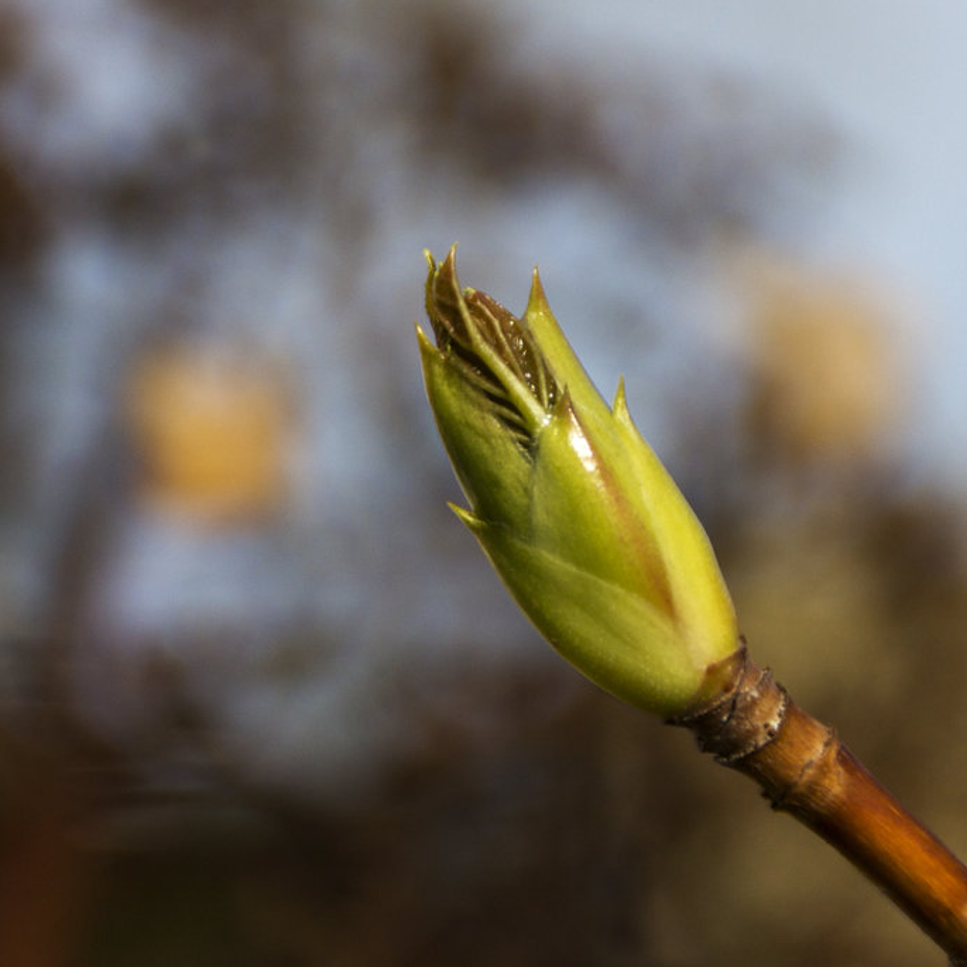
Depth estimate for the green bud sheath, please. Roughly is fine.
0.09 m

